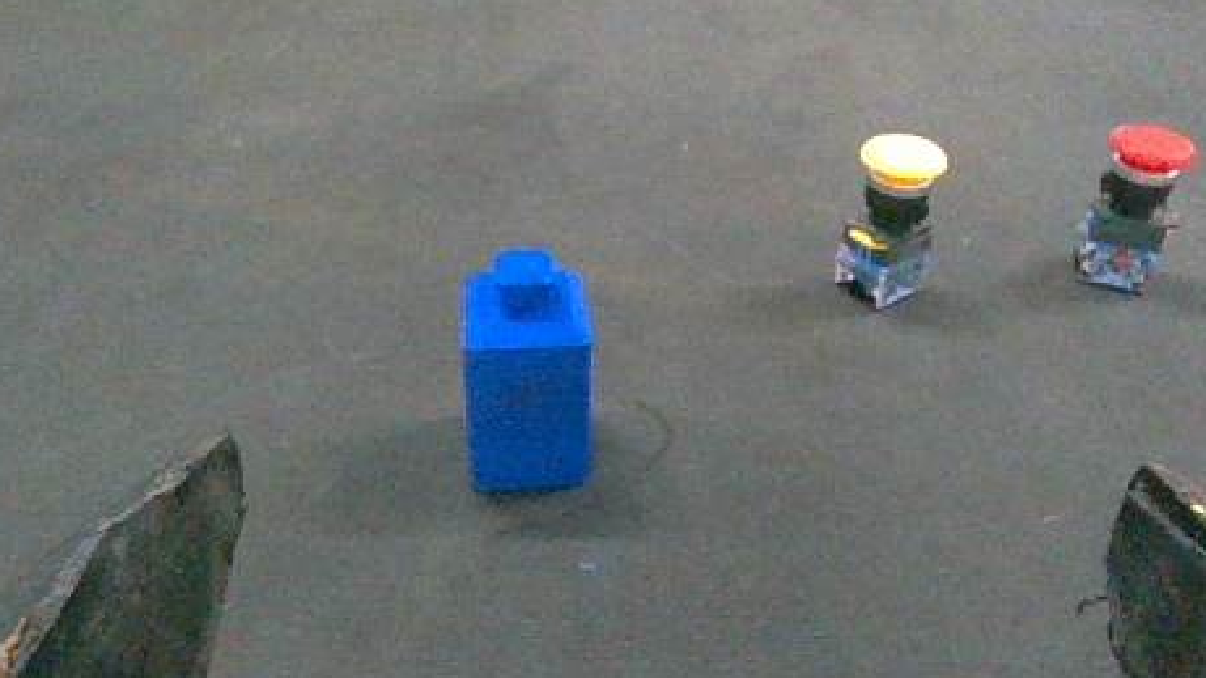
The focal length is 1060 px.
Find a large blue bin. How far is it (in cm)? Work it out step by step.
Position in the image: (524, 307)
Opposite edges: (527, 249), (527, 488)
Span in the image = 488 - 249 = 239 px
Real span ≈ 9.3 cm
Distance from the camera = focal length · real span / span in the image = 1060 · 9.3 / 239 = 41.2 cm
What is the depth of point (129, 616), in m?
0.080
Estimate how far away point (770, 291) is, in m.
0.530
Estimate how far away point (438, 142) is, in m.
0.679
